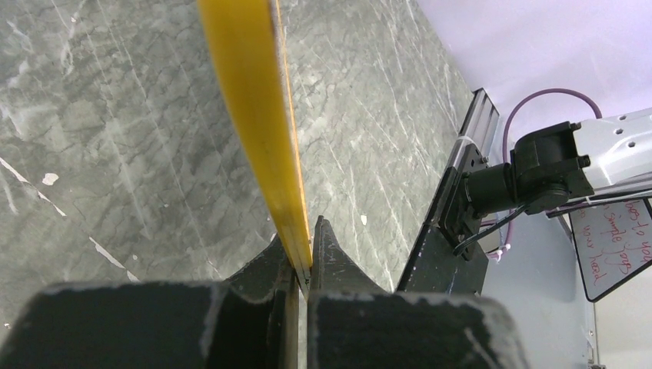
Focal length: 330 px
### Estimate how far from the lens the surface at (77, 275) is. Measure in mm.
174 mm

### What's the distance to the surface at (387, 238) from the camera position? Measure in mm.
345 mm

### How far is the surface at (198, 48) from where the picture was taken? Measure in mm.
260 mm

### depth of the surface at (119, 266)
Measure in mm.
187 mm

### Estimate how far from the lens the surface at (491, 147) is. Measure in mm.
603 mm

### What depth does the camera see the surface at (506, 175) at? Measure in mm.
422 mm

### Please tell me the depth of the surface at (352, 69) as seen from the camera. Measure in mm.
389 mm

